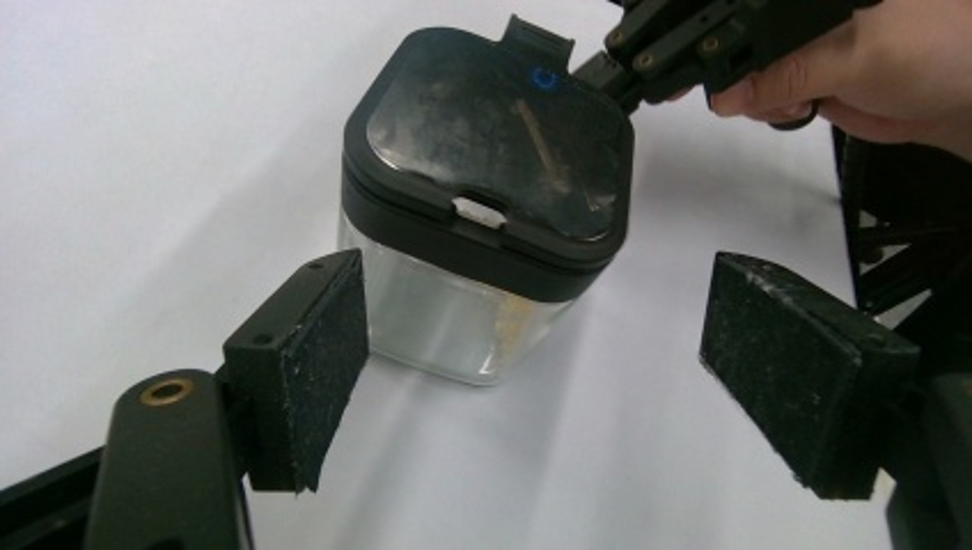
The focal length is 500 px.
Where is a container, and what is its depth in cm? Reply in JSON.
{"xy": [487, 166], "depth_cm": 12.8}
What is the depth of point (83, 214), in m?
0.18
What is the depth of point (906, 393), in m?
0.07
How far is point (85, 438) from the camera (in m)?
0.14
